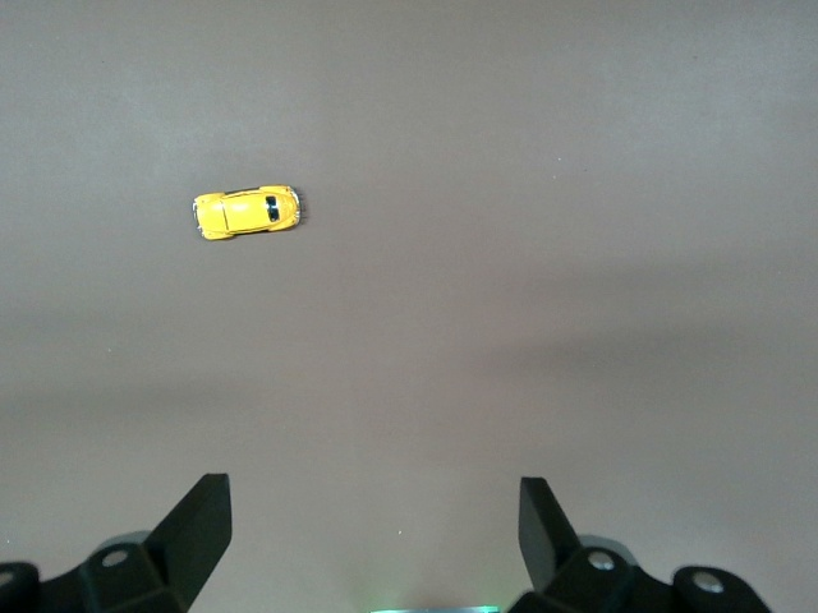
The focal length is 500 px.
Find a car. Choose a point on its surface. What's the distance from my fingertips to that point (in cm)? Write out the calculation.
Where the fingertips would meet: at (379, 488), depth ≈ 16.4 cm
Car: at (269, 207), depth ≈ 49.7 cm
Forward = object depth − fingertip depth = 49.7 − 16.4 = 33.3 cm
Right of the fingertips ≈ -13.3 cm
Down from the fingertips ≈ -16.1 cm
Distance = √(forward² + right² + down²) = √(33.3² + (-13.3)² + (-16.1)²) = 39.3 cm
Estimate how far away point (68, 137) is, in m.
0.512
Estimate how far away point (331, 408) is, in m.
0.584
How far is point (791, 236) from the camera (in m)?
0.533
